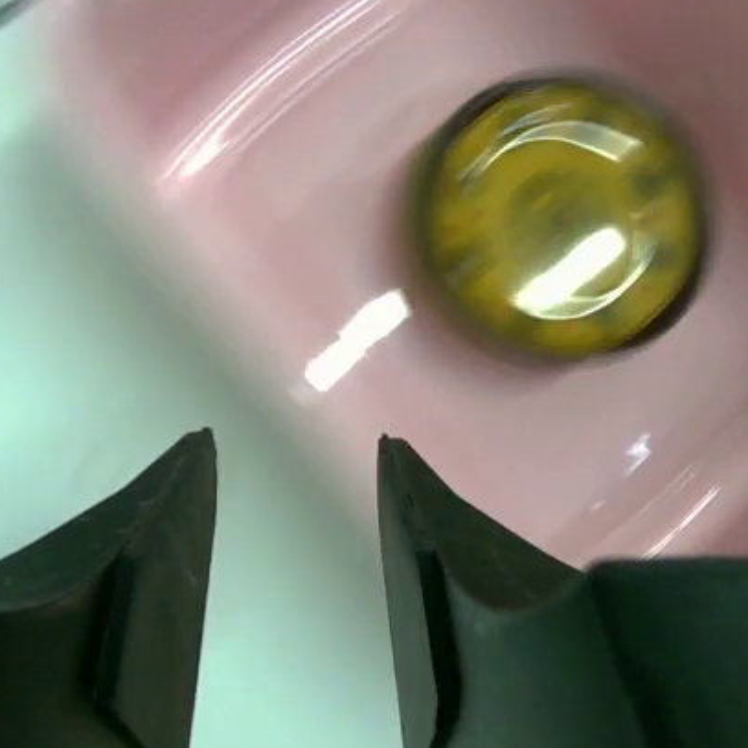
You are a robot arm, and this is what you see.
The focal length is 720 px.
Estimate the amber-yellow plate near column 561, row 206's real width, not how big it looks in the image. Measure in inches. Looks like 6 inches.
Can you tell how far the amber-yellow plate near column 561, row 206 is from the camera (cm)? 37 centimetres.
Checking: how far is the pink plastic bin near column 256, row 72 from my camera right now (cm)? Roughly 39 centimetres from the viewpoint.
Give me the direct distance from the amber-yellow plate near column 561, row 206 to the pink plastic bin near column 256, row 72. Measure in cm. Close to 18 centimetres.
